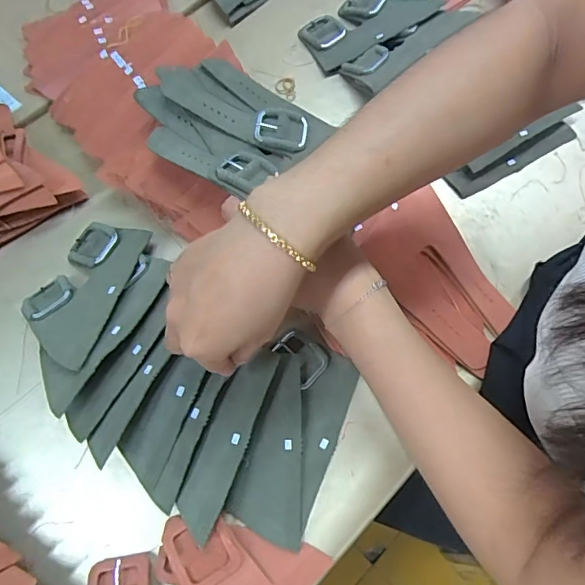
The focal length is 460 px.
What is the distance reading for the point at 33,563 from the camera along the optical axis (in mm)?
354

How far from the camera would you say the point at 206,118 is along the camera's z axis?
1.315ft

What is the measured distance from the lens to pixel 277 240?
0.24 meters

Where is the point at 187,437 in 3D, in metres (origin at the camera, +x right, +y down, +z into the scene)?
(-0.084, 0.115, 0.365)

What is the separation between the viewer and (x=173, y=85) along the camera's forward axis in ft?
1.29

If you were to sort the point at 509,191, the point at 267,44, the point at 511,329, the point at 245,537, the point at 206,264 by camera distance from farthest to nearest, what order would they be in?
the point at 267,44 > the point at 509,191 > the point at 511,329 > the point at 245,537 > the point at 206,264

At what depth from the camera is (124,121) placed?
17.35 inches

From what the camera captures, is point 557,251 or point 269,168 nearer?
point 269,168

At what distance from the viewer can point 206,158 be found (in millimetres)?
385

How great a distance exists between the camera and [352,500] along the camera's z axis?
0.37m

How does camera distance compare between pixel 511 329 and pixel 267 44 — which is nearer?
pixel 511 329

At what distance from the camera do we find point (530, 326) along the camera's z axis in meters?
0.39

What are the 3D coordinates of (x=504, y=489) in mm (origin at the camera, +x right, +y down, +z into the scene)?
(120, 111, 260)

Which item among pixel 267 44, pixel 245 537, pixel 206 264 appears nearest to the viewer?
pixel 206 264

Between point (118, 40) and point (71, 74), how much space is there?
0.207ft

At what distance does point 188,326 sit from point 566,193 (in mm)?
411

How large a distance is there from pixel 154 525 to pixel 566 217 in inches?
18.47

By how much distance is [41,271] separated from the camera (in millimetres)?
441

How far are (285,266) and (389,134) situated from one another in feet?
0.31

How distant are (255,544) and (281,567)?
25mm

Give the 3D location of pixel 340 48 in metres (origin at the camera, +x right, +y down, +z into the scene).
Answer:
(0.054, -0.278, 0.524)

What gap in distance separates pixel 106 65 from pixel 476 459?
19.37 inches
